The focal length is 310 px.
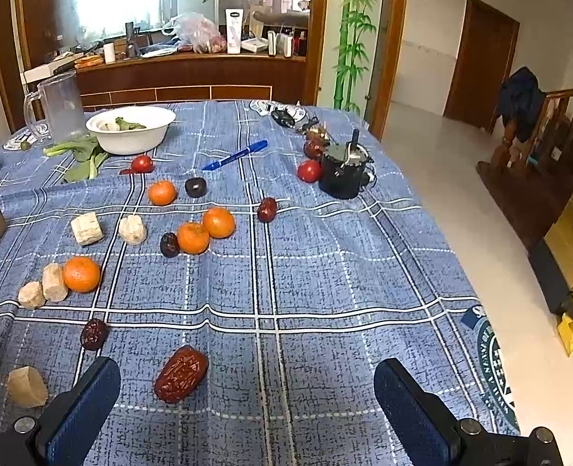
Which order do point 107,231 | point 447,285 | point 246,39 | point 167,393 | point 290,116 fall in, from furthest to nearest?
1. point 246,39
2. point 290,116
3. point 107,231
4. point 447,285
5. point 167,393

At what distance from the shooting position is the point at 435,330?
0.780 ft

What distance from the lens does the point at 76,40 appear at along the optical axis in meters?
0.97

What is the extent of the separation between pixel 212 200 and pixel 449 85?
15.513 ft

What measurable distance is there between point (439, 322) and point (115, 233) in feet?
1.13

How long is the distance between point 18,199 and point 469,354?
0.58m

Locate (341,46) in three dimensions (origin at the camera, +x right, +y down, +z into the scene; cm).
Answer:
(21.9, -68.1, 96.2)

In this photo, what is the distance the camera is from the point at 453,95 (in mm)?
3757

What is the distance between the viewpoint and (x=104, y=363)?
0.269 ft

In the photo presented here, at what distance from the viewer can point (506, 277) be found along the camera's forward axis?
5.062 ft

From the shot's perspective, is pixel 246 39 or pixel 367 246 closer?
pixel 367 246

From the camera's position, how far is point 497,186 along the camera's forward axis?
7.849 feet

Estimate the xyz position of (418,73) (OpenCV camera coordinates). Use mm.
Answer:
(1923, -2289, 3666)

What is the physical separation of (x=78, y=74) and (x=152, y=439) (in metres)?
1.25

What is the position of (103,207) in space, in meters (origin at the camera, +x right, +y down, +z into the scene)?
(-0.228, -0.038, 0.336)

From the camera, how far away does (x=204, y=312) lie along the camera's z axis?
24.0 cm

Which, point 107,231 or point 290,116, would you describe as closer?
point 107,231

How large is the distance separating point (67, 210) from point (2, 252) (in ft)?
0.35

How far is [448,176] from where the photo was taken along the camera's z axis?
2399 millimetres

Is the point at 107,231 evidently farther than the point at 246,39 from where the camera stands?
No

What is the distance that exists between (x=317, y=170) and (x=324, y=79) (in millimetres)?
814

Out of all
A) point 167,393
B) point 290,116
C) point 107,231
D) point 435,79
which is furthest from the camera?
point 435,79

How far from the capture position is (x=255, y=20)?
3.135 ft
